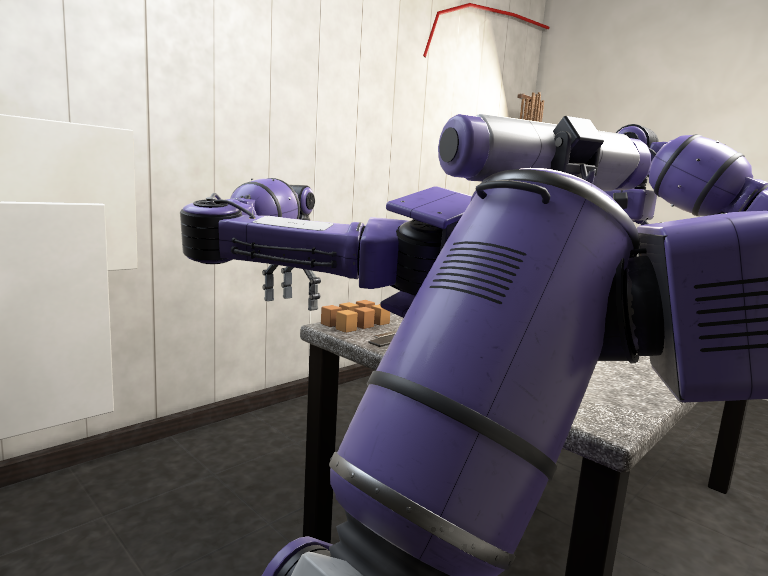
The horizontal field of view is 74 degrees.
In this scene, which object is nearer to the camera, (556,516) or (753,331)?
(753,331)

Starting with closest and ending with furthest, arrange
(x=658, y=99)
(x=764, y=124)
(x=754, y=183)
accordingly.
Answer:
1. (x=754, y=183)
2. (x=764, y=124)
3. (x=658, y=99)

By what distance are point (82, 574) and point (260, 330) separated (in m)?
1.293

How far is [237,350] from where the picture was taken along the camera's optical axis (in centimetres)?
250.1

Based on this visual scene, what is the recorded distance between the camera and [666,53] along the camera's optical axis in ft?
11.061

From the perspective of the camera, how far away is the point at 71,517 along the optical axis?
170.3cm

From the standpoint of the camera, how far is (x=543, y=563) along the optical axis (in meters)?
1.629

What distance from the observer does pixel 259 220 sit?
0.819 metres

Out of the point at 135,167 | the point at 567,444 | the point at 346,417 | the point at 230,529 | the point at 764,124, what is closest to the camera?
the point at 567,444

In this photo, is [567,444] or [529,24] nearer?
[567,444]

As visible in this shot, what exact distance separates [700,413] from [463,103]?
240.5cm

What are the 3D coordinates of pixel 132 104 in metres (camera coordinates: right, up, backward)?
(-0.979, 0.714, -1.965)

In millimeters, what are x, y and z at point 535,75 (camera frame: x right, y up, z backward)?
(1200, 1682, -3997)

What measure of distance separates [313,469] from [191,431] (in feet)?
3.346

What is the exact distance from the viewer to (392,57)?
2.884m

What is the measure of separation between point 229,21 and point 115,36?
494mm

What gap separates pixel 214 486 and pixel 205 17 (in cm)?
189.4

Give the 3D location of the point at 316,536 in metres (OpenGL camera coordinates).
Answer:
(-0.213, -0.786, -1.596)

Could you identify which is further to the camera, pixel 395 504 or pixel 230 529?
pixel 230 529

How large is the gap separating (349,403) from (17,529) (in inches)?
58.89

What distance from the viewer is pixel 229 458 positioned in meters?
2.123

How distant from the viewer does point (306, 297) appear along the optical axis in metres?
2.752

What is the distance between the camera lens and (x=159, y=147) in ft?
6.775
